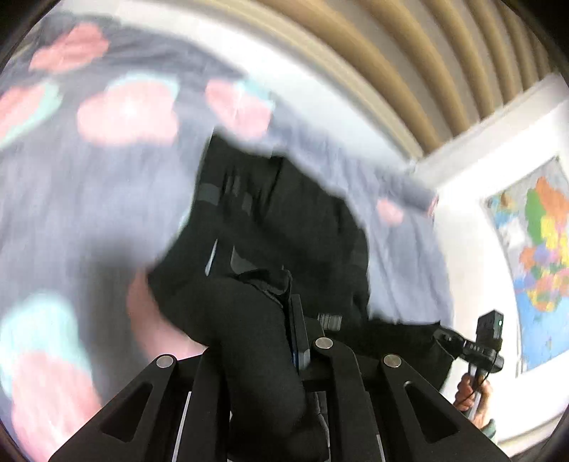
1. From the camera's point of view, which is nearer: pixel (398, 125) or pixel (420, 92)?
Pixel (420, 92), by the look of it.
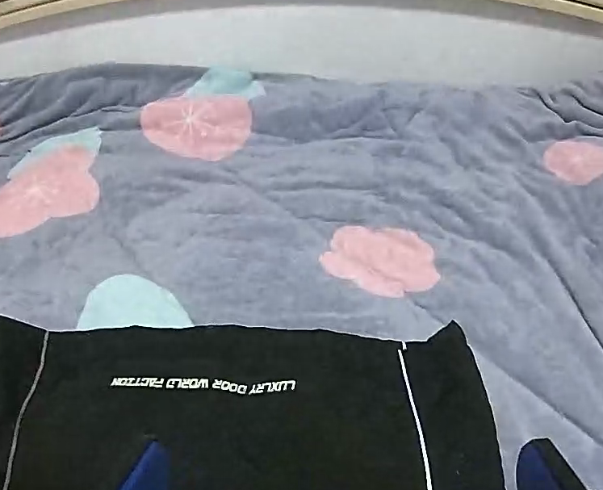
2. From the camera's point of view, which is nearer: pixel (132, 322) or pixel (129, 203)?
Pixel (132, 322), by the look of it.
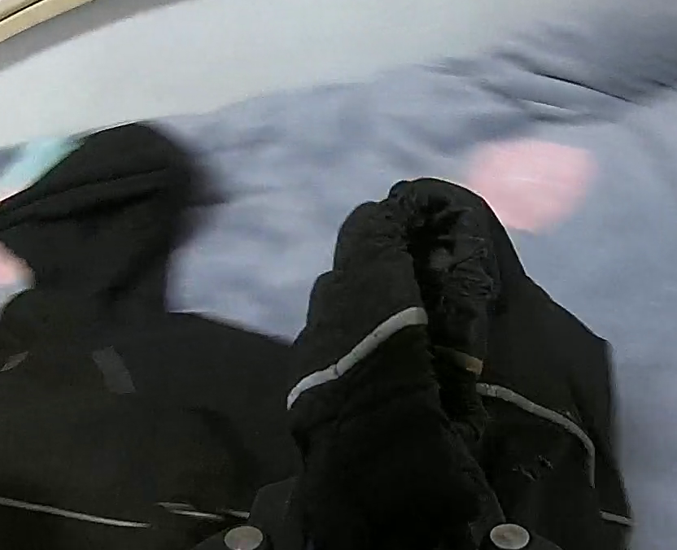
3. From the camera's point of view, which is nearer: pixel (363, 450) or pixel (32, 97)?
Pixel (363, 450), by the look of it.
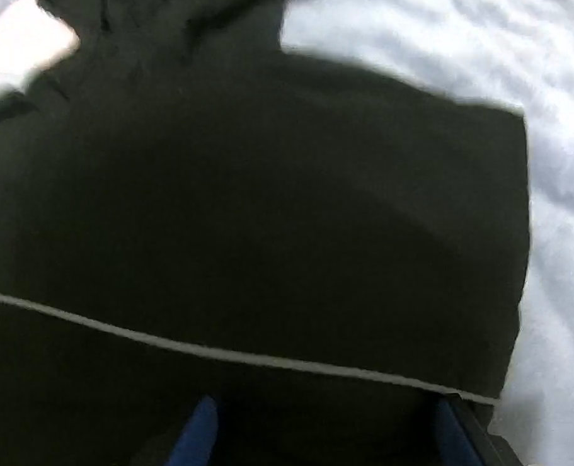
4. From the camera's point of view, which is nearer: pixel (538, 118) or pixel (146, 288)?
Pixel (146, 288), by the look of it.
